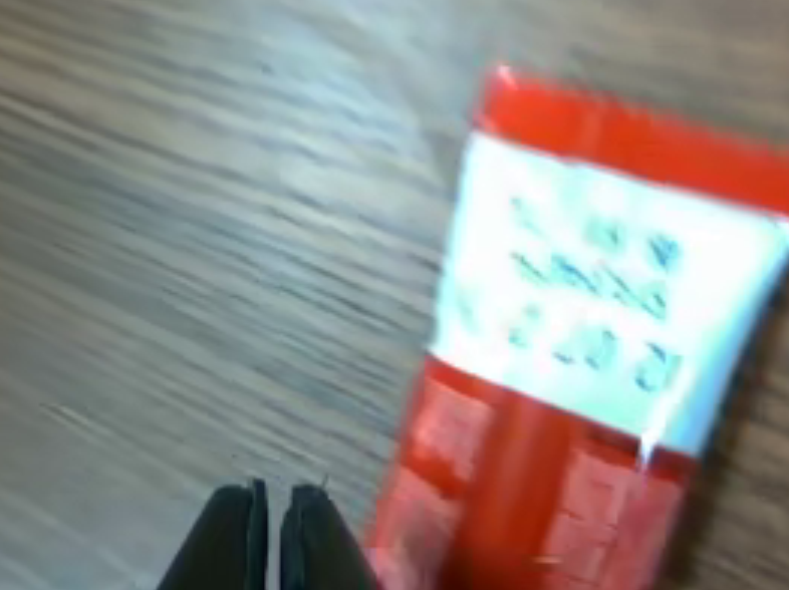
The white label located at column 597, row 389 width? 3.1 cm
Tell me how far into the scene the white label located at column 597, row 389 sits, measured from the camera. 9.9 cm
